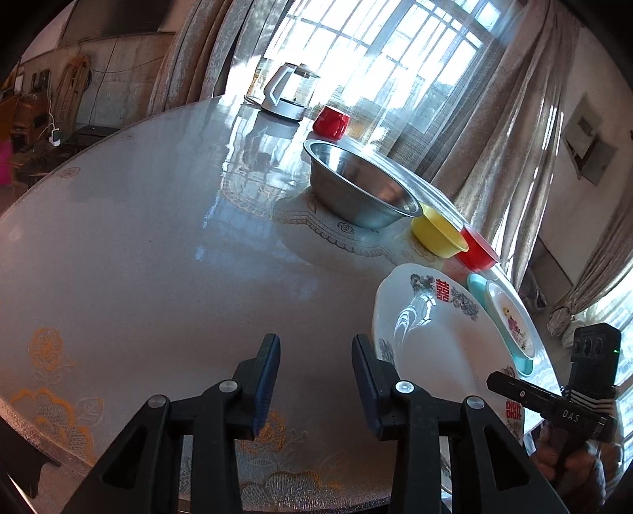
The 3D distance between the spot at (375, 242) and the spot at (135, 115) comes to 151 cm.
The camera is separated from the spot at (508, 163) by 81 cm.
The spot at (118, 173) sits 17 cm from the camera.
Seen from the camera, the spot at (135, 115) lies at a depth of 86 cm.
